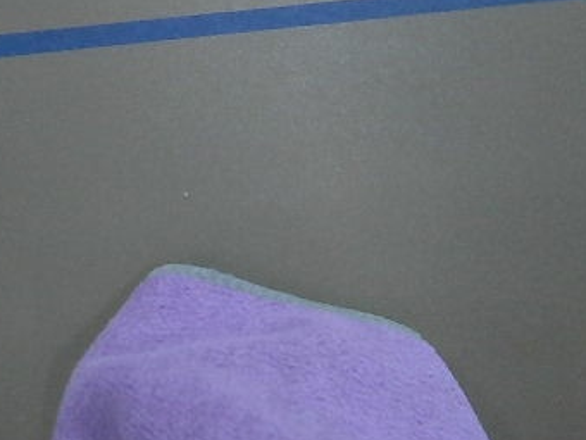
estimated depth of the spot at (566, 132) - 31 cm
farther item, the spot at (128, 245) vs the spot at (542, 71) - The spot at (542, 71)
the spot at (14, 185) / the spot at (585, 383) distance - 21 cm
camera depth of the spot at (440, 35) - 32 cm
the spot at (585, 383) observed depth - 28 cm
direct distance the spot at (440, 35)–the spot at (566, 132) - 6 cm
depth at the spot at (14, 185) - 28 cm
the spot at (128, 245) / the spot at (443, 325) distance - 11 cm
